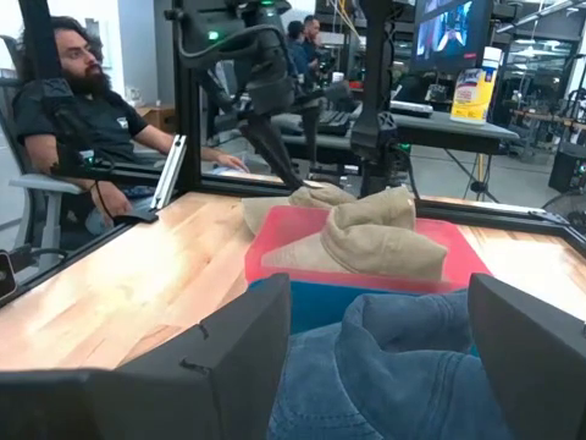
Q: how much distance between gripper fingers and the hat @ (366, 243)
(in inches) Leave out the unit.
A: 11.3
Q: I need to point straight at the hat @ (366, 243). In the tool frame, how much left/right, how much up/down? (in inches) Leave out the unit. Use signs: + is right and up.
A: [0.3, -4.1]
